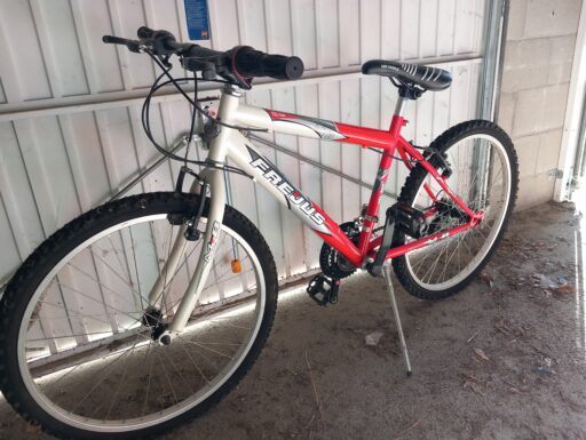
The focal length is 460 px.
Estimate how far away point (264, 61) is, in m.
0.69
